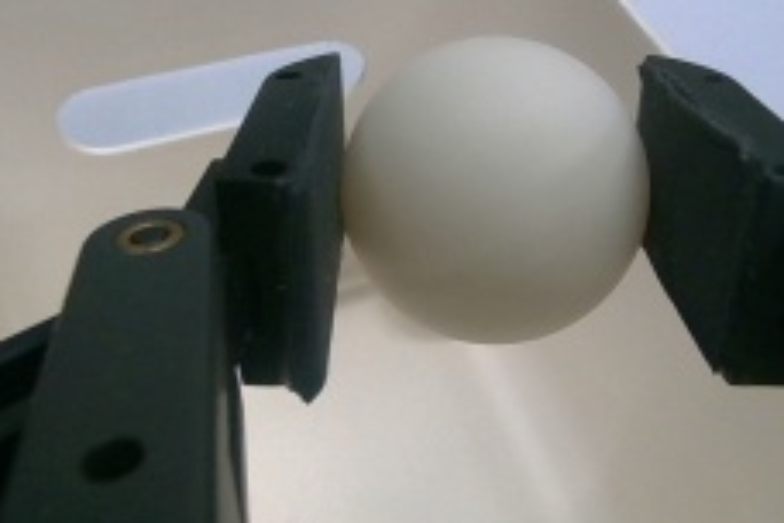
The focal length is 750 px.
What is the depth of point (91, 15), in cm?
17.3
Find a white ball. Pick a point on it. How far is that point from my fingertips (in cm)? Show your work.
Where the fingertips would meet: at (475, 149), depth ≈ 10.8 cm
White ball: at (496, 156), depth ≈ 10.0 cm
Forward = object depth - fingertip depth = 10.0 - 10.8 = -0.8 cm
Right of the fingertips ≈ 0.3 cm
Down from the fingertips ≈ 0.1 cm
Total distance = √(forward² + right² + down²) = √((-0.8)² + 0.3² + 0.1²) = 0.9 cm
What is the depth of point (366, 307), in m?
0.278
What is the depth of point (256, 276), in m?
0.085
